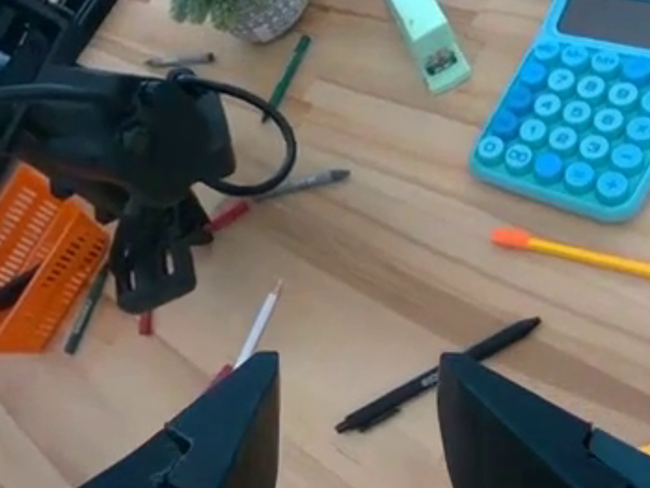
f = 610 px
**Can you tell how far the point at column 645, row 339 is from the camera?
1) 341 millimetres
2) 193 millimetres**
1

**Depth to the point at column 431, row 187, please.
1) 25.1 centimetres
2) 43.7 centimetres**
2

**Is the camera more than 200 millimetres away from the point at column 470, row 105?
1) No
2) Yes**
2

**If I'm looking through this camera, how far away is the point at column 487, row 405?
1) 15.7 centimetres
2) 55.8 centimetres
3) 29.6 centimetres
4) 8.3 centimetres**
4

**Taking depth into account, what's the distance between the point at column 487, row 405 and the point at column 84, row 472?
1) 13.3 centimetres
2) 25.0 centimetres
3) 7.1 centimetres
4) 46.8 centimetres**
4

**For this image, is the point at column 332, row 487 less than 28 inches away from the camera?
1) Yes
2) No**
1

